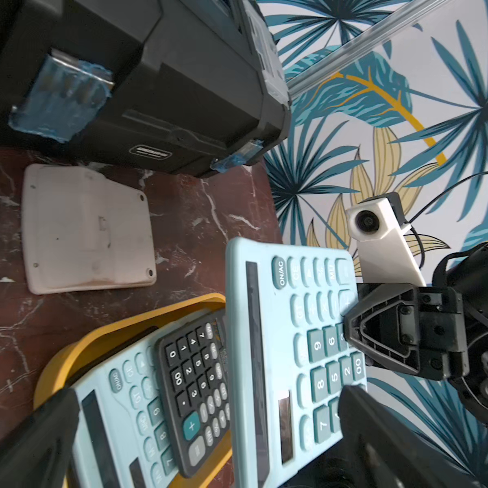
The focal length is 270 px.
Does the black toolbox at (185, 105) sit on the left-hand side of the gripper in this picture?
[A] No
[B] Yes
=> B
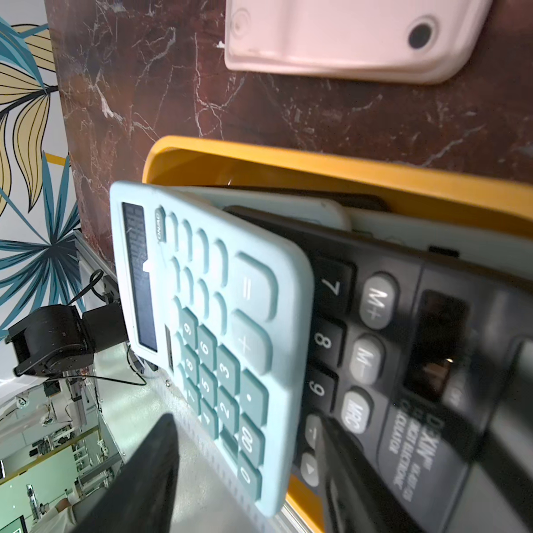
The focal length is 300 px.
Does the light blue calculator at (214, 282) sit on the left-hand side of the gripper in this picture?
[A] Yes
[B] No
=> A
